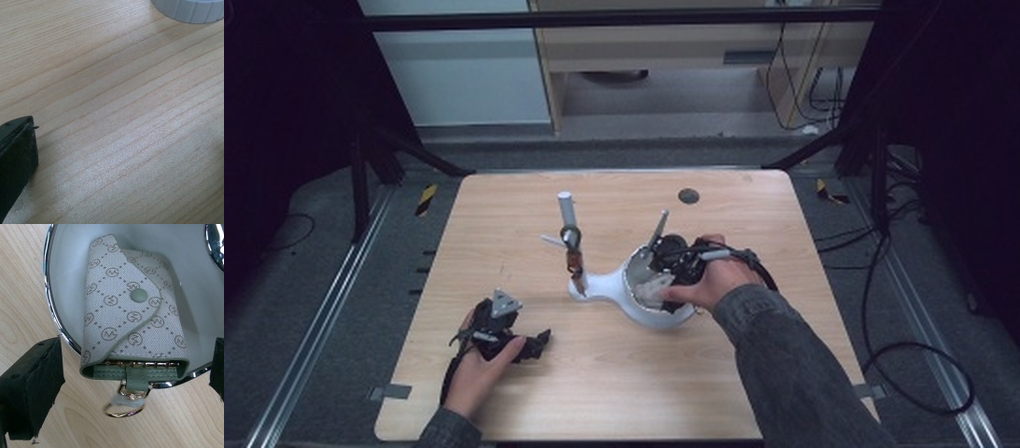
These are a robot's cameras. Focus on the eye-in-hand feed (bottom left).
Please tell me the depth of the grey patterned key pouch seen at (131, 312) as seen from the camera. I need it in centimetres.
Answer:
11.9 centimeters.
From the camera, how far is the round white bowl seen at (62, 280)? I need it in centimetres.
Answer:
Estimated at 14.0 centimeters.
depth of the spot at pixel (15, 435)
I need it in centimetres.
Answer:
Approximately 6.8 centimeters.
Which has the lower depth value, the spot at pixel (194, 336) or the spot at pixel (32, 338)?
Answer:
The spot at pixel (194, 336).
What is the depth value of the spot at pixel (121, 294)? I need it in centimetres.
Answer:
It's about 12.6 centimeters away.
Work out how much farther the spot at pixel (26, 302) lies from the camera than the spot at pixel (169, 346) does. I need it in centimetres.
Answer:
Close to 7.7 centimeters.
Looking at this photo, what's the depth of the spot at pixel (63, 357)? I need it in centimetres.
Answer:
It's about 20.0 centimeters away.
